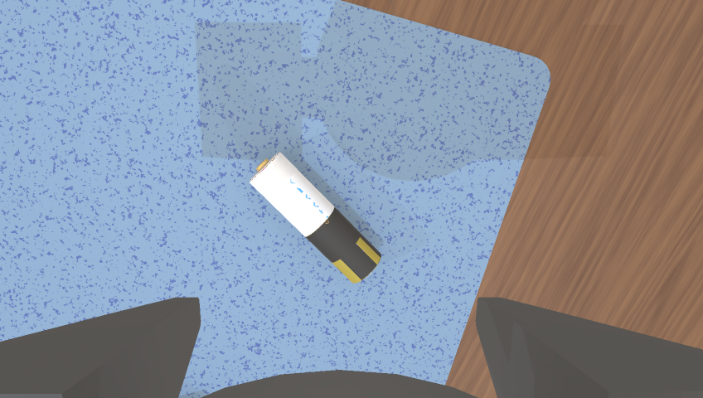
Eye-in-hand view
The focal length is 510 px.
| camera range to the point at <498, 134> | 18cm |
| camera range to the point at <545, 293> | 19cm |
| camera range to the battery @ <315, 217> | 17cm |
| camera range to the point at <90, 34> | 16cm |
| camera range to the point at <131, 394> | 7cm |
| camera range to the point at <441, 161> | 18cm |
